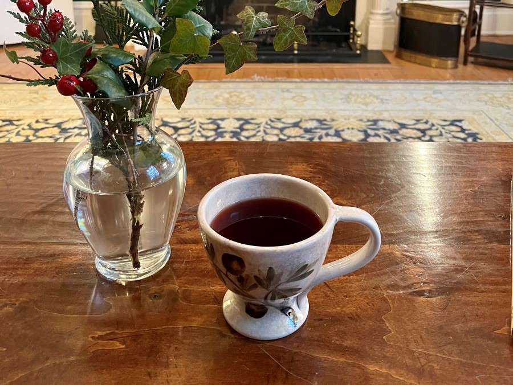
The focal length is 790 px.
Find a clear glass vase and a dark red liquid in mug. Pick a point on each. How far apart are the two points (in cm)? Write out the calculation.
Clear glass vase: pixel (125, 185), depth ≈ 59.3 cm
Dark red liquid in mug: pixel (266, 222), depth ≈ 57.9 cm
Gap in the image plane ≈ 10.9 cm
Depth gap = 59.3 - 57.9 = 1.4 cm
Distance = √(gap in the image plane² + depth gap²) = √(10.9² + 1.4²) = 11.0 cm
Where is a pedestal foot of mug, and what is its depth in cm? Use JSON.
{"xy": [264, 317], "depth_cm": 56.4}
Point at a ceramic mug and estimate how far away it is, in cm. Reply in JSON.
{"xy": [276, 266], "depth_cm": 51.8}
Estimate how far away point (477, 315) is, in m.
0.58
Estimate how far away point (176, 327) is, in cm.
57.3
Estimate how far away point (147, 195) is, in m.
0.60
